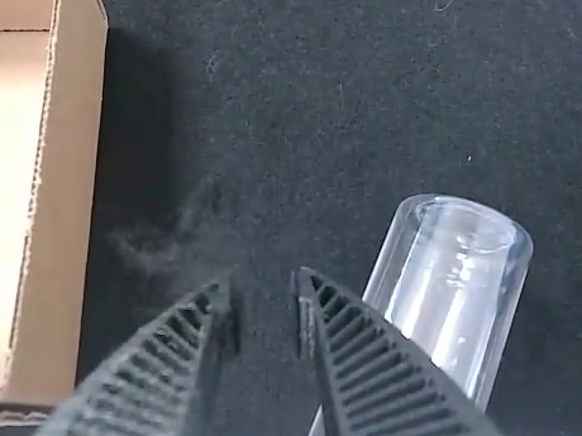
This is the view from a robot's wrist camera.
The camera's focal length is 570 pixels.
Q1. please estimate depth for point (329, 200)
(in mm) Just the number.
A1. 206

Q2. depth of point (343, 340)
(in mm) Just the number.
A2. 105

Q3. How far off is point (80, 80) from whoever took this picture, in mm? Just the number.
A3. 196

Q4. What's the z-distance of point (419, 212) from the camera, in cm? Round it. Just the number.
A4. 18

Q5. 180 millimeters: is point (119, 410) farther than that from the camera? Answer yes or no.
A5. no

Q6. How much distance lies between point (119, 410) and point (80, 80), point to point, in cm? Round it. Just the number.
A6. 14

